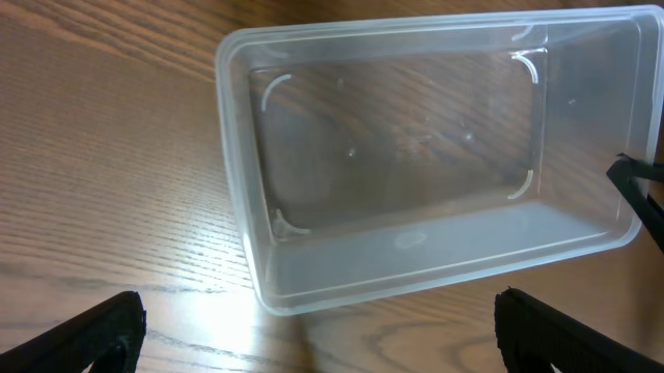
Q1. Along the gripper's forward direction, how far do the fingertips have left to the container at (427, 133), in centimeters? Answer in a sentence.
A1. I'd say 26 cm.

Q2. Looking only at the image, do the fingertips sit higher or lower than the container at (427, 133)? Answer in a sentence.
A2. In the image, the fingertips appear lower than the container at (427, 133).

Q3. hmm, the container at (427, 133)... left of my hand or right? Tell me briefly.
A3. Right, I think.

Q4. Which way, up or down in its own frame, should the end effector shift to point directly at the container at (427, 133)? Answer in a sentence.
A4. Move the gripper down.

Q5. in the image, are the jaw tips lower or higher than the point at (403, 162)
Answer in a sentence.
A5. The jaw tips are lower in the image.

